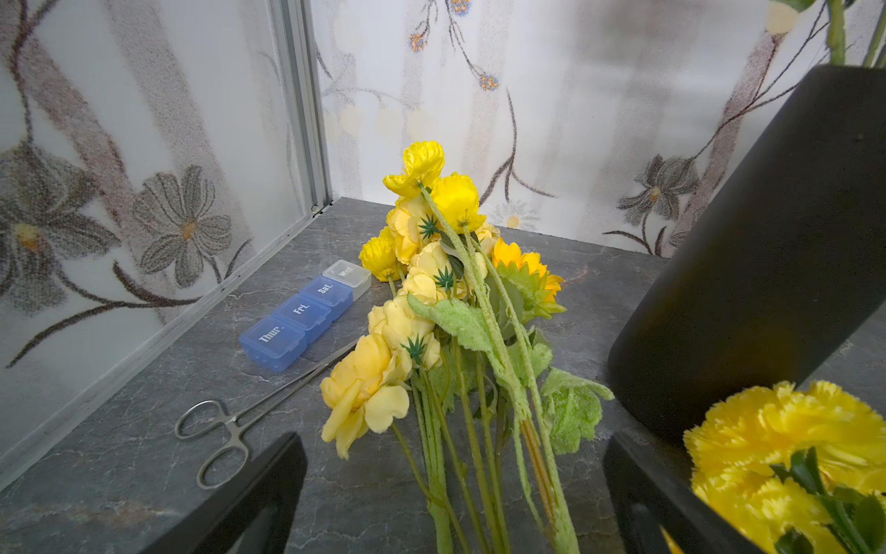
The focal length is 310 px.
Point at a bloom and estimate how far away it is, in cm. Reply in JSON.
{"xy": [422, 156], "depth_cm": 22.6}
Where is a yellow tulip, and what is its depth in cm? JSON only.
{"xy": [453, 195], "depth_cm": 24.0}
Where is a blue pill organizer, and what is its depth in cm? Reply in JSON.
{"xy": [275, 341], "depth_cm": 22.4}
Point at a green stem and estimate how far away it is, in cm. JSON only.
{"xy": [444, 502], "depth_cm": 16.8}
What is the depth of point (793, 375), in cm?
16.0
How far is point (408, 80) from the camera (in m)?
0.400
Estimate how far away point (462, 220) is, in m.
0.245
